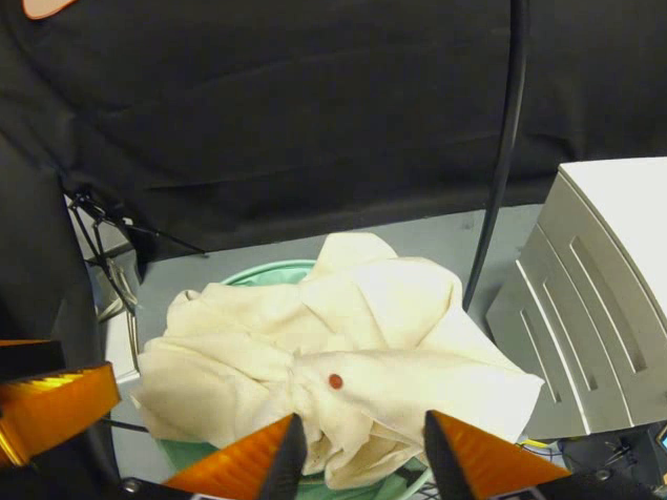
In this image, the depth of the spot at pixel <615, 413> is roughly 326 millimetres.
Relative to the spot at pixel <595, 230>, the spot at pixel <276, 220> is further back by 726 millimetres.
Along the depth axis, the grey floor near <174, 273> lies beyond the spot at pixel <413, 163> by 242 millimetres.
